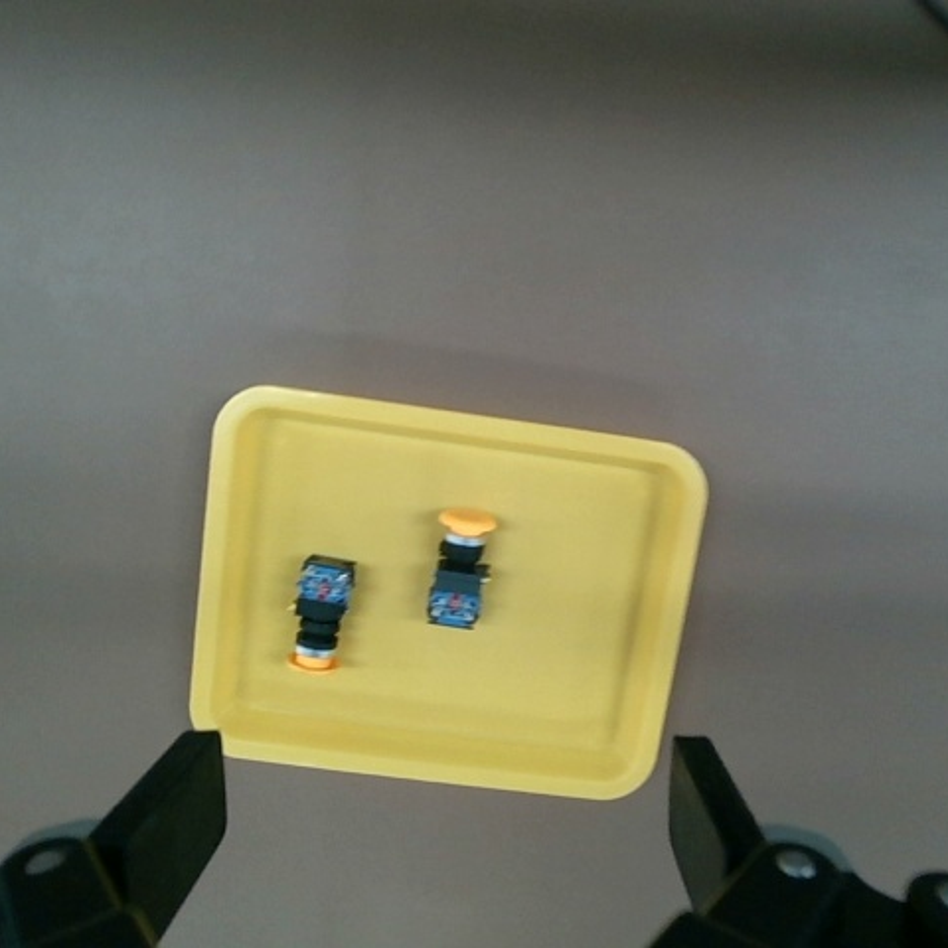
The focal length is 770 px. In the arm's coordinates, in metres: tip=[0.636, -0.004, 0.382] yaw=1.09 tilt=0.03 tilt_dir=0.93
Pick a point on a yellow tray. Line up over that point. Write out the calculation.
Yellow tray: at (465, 759)
Spot straight below the gripper: (471, 496)
Offset right in the image ≈ -0.007 m
Offset up in the image ≈ -0.193 m
Image right, in the arm's axes = (cos(yaw), sin(yaw)) = (cos(1.09), sin(1.09)) = (0.462, 0.887)
Image up, in the arm's axes = (-sin(yaw), cos(yaw)) = (-0.887, 0.462)
Move = offset right × image right + offset up × image up = -0.007 × (0.462, 0.887) + (-0.193) × (-0.887, 0.462) = (0.168, -0.095) m
Goal = tip + move = (0.636, -0.004) + (0.168, -0.095) = (0.804, -0.099) m
Distance to move = √(0.168² + (-0.095)²) = 0.193 m
Lined up already (within 0.02 m)? 0.193 ≥ 0.02, so no
